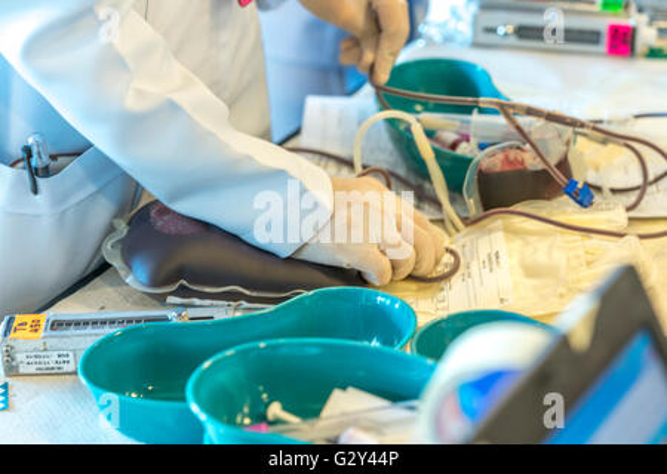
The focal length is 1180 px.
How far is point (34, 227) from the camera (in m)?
0.940
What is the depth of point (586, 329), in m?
0.630
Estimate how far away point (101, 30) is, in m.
0.855
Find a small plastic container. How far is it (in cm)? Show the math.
Pixel: (183, 347)
Edges: (94, 394), (405, 302)
Size in pixels = √((405 - 94)² + (394 - 302)²) = 324 px
Physical size ≈ 23.0 cm
Distance from the camera = focal length × physical size / size in pixels = 1180 × 23.0 / 324 = 83.8 cm
